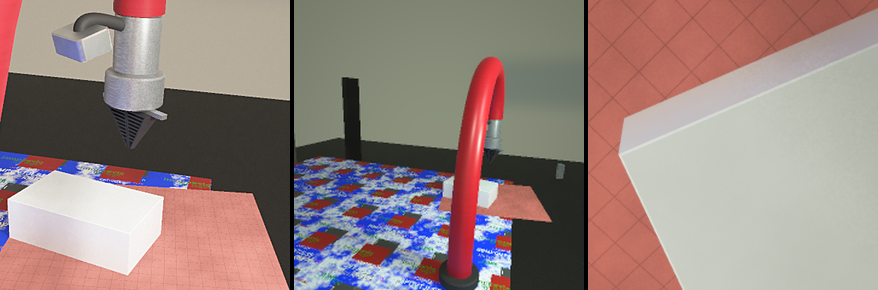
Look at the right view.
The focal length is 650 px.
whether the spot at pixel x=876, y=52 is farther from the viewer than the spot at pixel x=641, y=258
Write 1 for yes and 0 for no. 0
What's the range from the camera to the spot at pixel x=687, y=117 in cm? 24.3 cm
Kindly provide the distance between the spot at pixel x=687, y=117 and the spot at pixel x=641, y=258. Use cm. 9.8 cm
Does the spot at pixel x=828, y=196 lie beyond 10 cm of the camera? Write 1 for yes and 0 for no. 1
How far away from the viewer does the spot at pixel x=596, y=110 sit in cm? 29.0 cm
